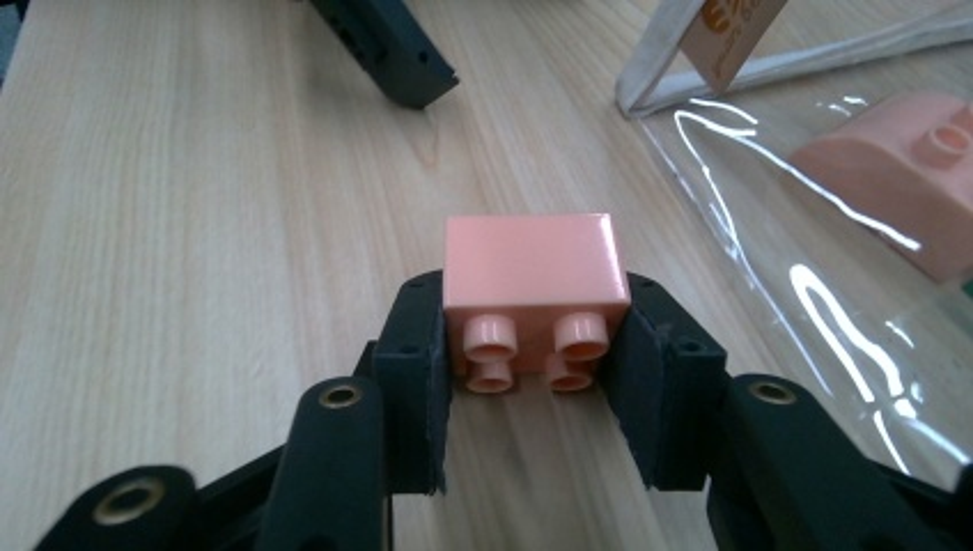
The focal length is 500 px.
[request] The salmon-pink toy brick near <535, 283>: how wide, in cm?
[reply] ~3.0 centimetres.
[request] How far into the scene is the salmon-pink toy brick near <535, 283>, counting from the camera, in cm?
[reply] ~8.1 centimetres.
